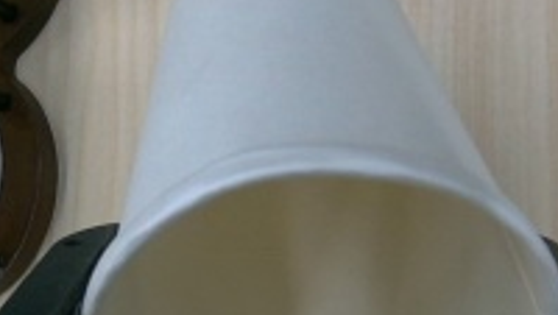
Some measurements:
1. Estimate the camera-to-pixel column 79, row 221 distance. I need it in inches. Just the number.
9.2
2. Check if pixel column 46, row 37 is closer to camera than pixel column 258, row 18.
No
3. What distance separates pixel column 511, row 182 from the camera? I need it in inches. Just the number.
7.3
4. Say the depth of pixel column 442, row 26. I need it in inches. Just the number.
8.0
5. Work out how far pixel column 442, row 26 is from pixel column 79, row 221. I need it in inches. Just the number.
5.9
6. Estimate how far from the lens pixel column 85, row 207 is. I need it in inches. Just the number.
9.2
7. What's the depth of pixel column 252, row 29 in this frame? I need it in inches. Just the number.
3.1
